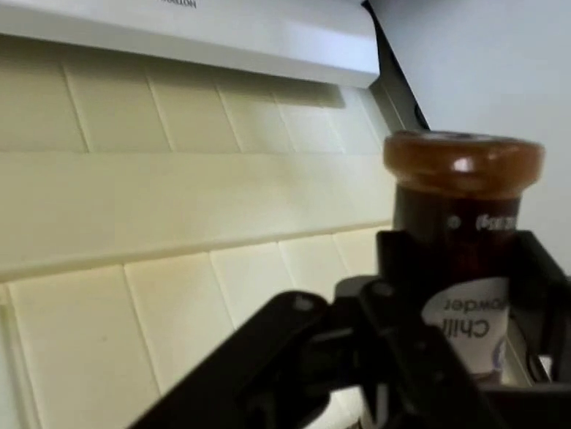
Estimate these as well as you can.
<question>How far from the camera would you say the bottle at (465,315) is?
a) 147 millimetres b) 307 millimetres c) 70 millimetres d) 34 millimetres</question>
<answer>a</answer>
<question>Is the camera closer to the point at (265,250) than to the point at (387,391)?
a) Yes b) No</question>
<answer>b</answer>
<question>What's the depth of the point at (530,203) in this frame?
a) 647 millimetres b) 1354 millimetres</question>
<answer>a</answer>
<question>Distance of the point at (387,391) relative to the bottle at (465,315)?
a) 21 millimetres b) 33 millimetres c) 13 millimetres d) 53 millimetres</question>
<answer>d</answer>
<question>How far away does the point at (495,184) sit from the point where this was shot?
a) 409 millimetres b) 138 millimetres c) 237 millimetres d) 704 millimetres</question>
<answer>b</answer>
